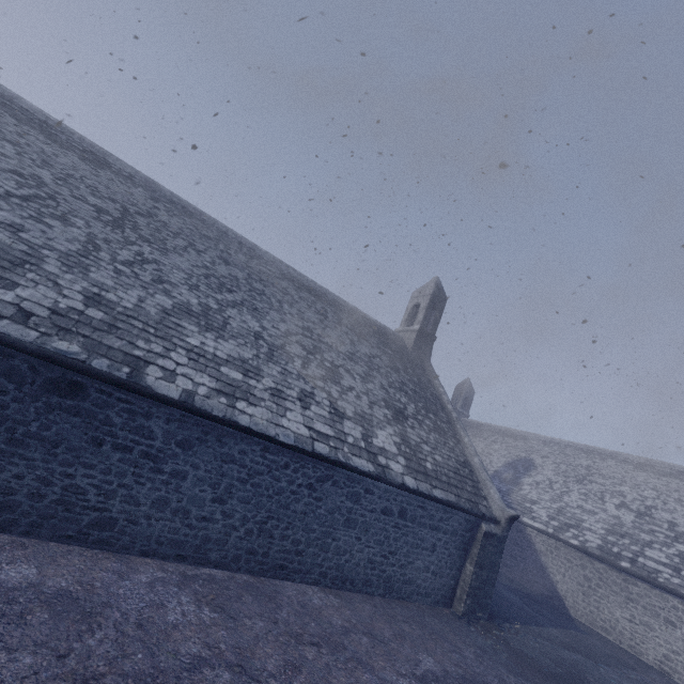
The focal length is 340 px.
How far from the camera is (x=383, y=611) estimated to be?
8289mm

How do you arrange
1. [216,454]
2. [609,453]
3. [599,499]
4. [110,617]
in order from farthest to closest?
[609,453] > [599,499] > [216,454] > [110,617]

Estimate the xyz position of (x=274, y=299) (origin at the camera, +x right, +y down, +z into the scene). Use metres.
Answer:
(-2.35, -1.46, 11.86)

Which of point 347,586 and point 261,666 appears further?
point 347,586

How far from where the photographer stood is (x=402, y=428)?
11.4m

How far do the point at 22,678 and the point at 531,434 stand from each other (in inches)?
1182

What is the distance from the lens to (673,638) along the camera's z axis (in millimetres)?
12883

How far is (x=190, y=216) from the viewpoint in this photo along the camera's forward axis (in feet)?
41.4

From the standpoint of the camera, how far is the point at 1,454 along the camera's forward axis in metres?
5.53

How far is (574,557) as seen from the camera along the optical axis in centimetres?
1633

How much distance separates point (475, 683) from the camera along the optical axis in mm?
6902

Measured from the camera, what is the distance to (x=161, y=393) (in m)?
6.50

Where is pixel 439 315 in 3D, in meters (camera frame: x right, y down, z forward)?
(5.17, -1.39, 18.09)

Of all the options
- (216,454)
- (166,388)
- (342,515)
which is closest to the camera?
(166,388)

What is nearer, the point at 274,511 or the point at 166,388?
the point at 166,388

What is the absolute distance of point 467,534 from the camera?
10711mm

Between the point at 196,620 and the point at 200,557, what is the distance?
1.64 meters

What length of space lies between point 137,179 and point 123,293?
670 centimetres

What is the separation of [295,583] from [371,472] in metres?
3.00

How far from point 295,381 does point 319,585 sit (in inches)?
196

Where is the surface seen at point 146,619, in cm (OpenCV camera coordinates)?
(-286, 406, 501)

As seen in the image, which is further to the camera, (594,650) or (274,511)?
(594,650)

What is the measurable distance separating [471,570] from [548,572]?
10059 mm
